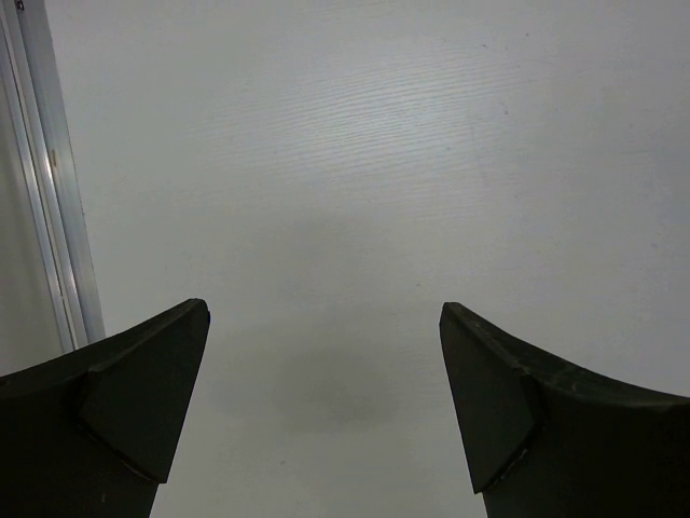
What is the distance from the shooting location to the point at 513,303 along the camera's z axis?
385 mm

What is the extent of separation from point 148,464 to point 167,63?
365 millimetres

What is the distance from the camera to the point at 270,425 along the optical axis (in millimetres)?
408

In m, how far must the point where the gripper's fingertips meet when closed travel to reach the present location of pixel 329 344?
0.254

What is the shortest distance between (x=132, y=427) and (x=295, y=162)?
0.308 metres

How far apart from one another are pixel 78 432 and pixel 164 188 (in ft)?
1.119

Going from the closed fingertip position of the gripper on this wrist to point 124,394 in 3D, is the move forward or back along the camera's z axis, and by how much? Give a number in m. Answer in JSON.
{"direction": "back", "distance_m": 0.055}

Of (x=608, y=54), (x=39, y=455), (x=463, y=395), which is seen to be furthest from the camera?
(x=608, y=54)

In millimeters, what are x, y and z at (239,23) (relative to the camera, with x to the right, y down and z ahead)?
(-85, -209, 366)

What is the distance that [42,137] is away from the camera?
399 millimetres

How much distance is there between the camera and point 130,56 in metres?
0.373

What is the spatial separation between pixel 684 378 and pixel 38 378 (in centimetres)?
49.5

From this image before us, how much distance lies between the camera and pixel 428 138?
37.2 cm

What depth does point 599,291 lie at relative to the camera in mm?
381

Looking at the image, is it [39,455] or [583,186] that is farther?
[583,186]

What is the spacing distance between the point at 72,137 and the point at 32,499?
399 millimetres

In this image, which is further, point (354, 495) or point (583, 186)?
point (354, 495)

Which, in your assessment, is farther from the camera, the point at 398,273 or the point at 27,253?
the point at 27,253

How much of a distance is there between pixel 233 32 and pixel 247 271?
0.210 m

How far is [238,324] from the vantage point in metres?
0.397

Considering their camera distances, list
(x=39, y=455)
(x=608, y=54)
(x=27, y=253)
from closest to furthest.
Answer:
(x=39, y=455) → (x=608, y=54) → (x=27, y=253)

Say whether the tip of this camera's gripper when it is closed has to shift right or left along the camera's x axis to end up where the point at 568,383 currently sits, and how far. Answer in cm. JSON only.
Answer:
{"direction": "right", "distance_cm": 4.7}

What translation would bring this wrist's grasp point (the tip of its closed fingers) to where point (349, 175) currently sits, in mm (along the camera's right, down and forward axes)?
(17, -95, 228)

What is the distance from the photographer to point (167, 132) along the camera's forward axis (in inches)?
14.94

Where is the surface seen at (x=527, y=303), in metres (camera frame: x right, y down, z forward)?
(0.174, 0.037, 0.385)

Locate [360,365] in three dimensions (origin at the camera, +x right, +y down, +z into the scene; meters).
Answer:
(0.022, 0.096, 0.398)

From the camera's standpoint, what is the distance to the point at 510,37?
1.179 feet
